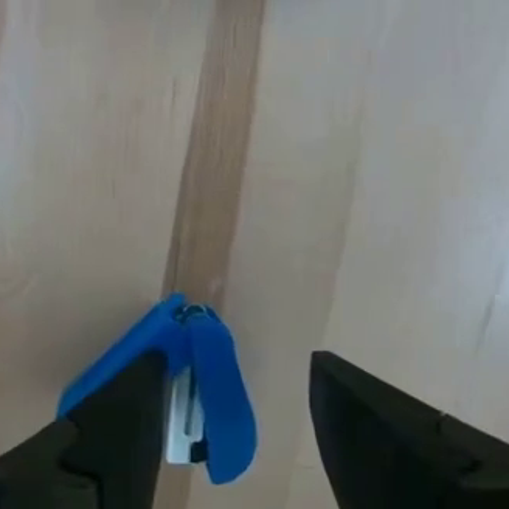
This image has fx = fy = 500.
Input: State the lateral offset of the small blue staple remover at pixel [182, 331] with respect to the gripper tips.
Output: About 0.5 in to the left, I think.
